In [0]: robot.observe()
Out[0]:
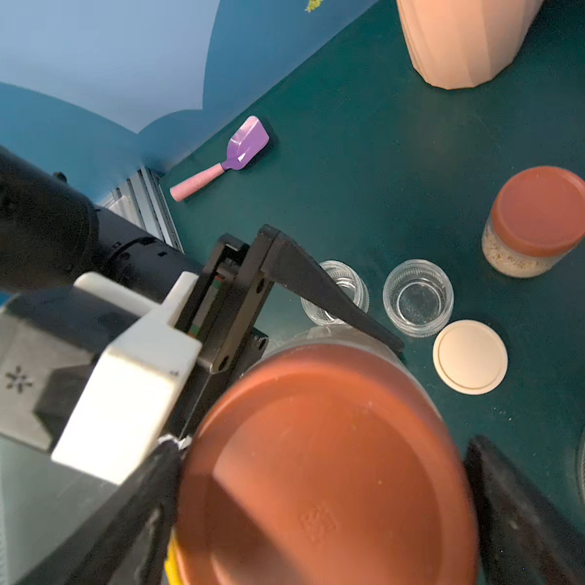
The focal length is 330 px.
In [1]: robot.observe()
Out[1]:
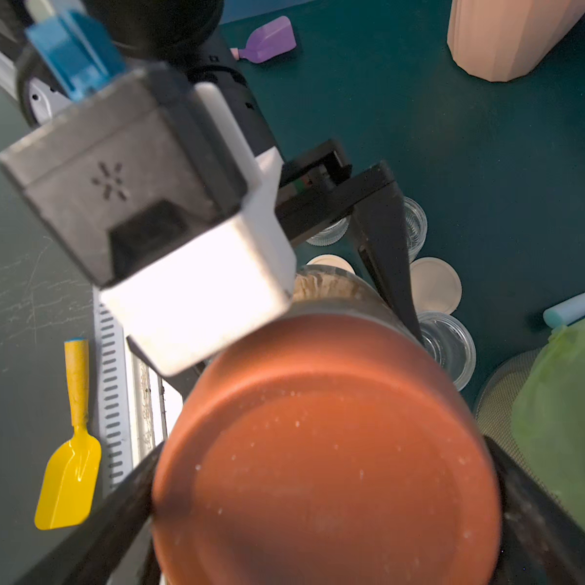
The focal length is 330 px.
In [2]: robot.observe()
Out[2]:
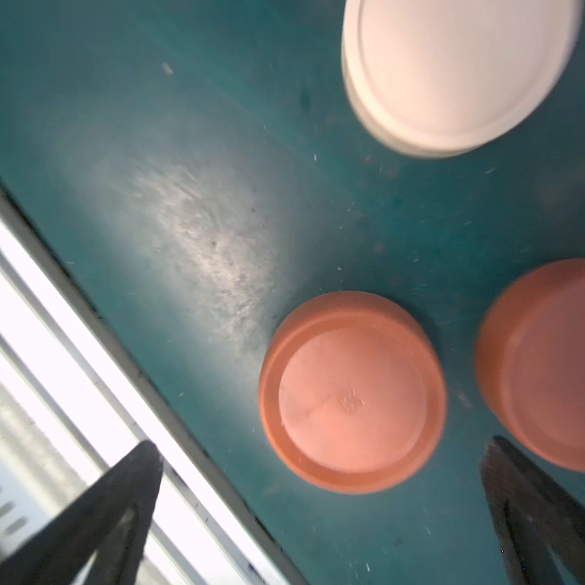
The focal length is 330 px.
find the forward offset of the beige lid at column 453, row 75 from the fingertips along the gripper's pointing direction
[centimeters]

7.2 cm.

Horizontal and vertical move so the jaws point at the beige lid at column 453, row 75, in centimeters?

Right 4.9 cm and up 9.5 cm.

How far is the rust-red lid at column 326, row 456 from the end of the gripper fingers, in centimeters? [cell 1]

2.8 cm.

